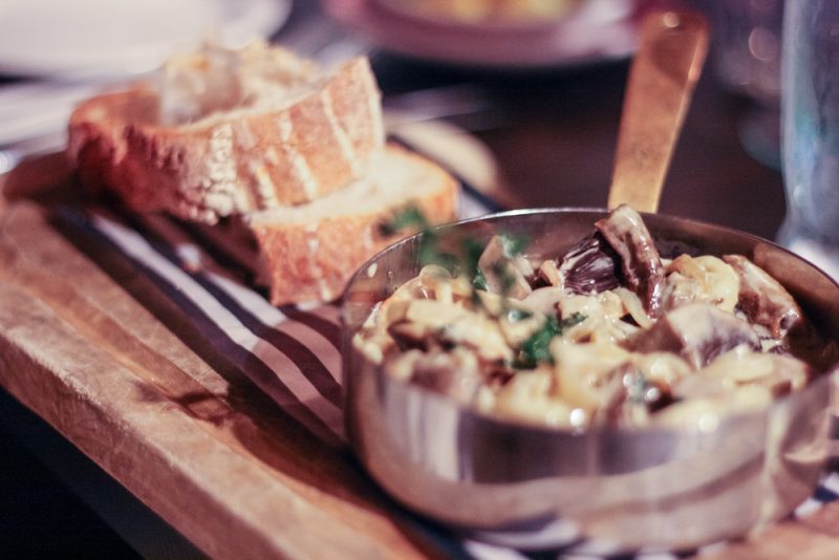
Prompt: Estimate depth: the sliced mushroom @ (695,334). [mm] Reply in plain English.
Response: Measured from the camera, the sliced mushroom @ (695,334) is 395 millimetres away.

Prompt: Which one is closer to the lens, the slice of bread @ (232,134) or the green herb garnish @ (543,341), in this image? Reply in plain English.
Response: From the camera's viewpoint, the closer of the slice of bread @ (232,134) and the green herb garnish @ (543,341) is the green herb garnish.

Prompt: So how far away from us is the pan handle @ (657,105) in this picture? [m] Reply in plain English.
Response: The pan handle @ (657,105) sits 0.487 metres from the camera.

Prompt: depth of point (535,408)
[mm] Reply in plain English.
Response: Point (535,408) is at a depth of 370 millimetres.

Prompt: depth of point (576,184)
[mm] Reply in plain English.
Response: The range from the camera to point (576,184) is 613 millimetres.

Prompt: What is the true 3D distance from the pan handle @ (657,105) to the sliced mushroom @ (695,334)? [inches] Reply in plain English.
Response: A straight line from the pan handle @ (657,105) to the sliced mushroom @ (695,334) would be 4.5 inches long.

